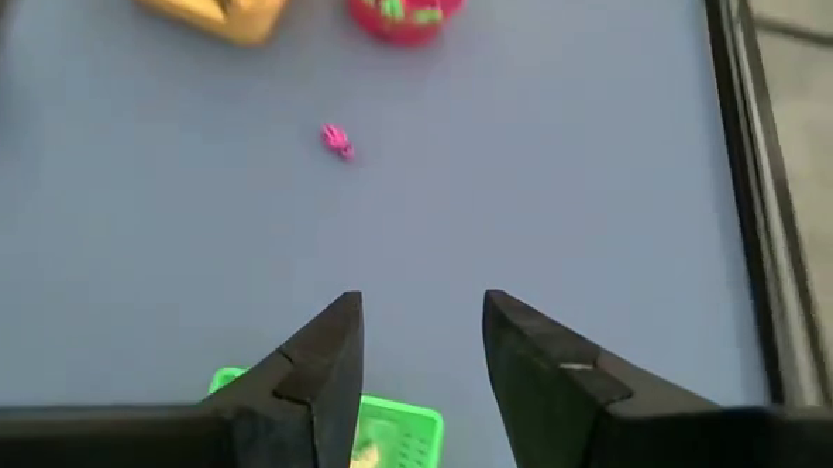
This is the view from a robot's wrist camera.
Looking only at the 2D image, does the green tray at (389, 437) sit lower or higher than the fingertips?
Lower.
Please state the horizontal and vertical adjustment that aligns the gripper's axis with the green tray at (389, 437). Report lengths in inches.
0.0 inches to the left and 7.9 inches down.
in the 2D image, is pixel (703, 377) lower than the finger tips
Yes.
